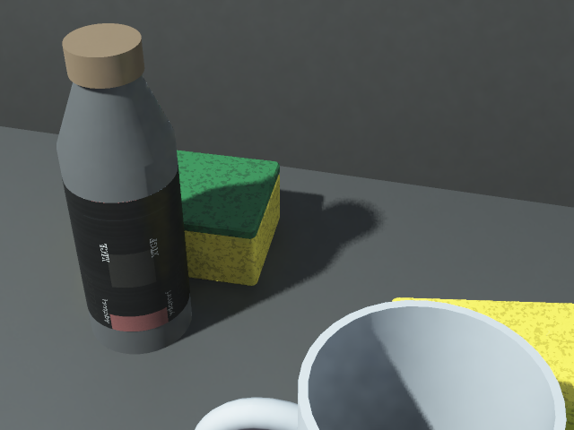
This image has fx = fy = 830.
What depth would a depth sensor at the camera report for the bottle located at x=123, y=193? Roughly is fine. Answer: 13 inches.
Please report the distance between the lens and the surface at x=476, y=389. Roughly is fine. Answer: 11 inches.
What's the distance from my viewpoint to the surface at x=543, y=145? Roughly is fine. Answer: 29 inches.
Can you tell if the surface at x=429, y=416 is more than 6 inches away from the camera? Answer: Yes.
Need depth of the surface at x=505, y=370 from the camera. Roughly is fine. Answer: 11 inches.
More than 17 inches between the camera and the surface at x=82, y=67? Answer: No.
